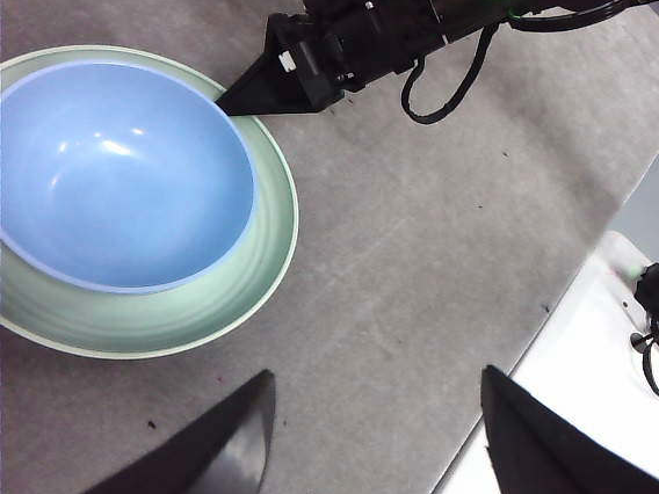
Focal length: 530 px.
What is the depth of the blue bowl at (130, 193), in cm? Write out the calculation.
True size ≈ 12.8 cm
Edge pixels: (128, 65), (128, 291)
Size in pixels = 291 − 65 = 226 px
Distance from the camera = focal length × true size / size in pixels = 530 × 12.8 / 226 = 30.0 cm
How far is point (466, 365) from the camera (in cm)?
39.9
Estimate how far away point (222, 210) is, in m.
0.328
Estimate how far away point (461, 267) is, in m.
0.438
